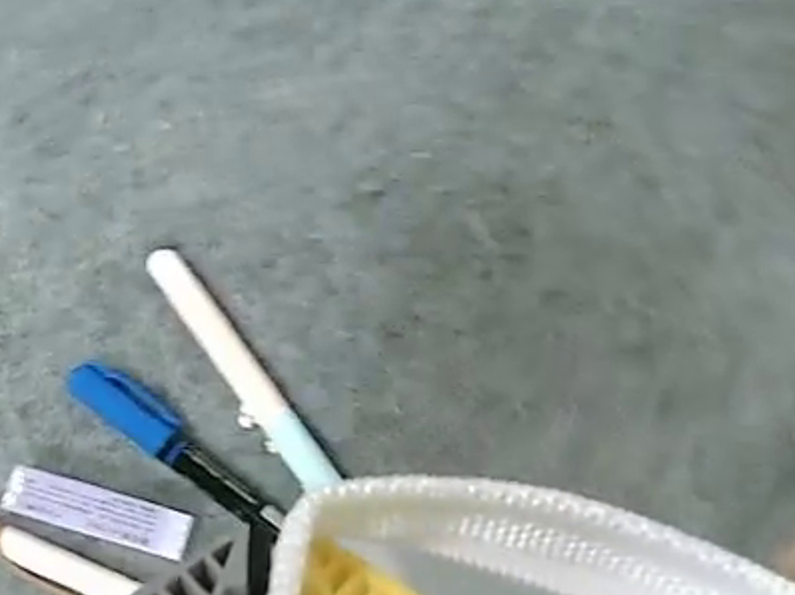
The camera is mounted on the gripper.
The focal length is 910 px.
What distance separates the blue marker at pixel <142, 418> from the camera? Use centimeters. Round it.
Roughly 28 cm from the viewpoint.
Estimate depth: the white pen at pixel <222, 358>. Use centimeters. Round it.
Around 29 cm.
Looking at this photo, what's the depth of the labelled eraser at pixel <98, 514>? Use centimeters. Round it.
I'd estimate 28 cm.
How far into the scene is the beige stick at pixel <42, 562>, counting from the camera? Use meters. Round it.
Looks like 0.28 m.
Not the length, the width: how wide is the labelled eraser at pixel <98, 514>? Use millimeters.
Somewhere near 15 mm.
